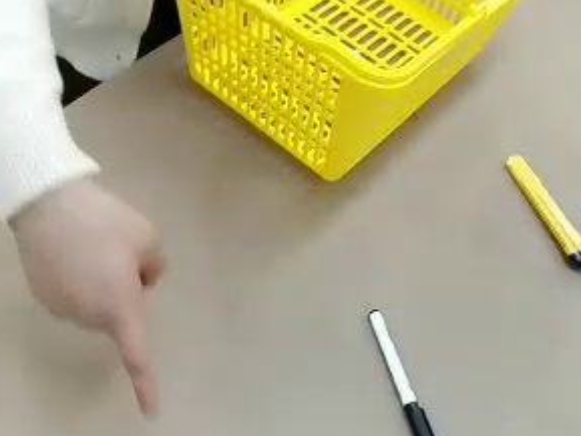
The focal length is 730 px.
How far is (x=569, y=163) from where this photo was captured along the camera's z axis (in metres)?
0.75

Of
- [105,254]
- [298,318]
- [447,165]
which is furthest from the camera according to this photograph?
[447,165]

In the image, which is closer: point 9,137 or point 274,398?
point 9,137

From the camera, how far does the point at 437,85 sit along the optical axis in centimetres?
70.7

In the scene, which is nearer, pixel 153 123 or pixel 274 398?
pixel 274 398

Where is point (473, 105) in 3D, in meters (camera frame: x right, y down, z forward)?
(0.198, -0.126, 0.774)

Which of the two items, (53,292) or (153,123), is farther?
(153,123)

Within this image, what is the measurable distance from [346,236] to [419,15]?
32.3 cm

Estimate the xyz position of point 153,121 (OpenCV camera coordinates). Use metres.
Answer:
(-0.132, -0.095, 0.694)

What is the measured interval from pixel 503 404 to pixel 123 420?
31.8 cm

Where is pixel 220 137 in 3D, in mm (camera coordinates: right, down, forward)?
(-68, -78, 696)

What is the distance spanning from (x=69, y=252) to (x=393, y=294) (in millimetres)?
303

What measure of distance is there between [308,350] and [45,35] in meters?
0.32

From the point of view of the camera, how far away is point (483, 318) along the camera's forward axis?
2.079ft

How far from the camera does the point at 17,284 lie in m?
0.58

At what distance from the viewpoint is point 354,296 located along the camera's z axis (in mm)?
626

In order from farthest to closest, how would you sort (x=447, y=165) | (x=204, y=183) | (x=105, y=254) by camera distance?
1. (x=447, y=165)
2. (x=204, y=183)
3. (x=105, y=254)

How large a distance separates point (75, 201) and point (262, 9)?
0.20 meters

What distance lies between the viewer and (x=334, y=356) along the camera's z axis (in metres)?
0.59

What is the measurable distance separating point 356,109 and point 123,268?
0.22 meters

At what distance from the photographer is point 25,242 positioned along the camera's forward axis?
453mm

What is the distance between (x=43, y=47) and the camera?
47.3 cm

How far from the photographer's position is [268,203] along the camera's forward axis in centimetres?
66.3
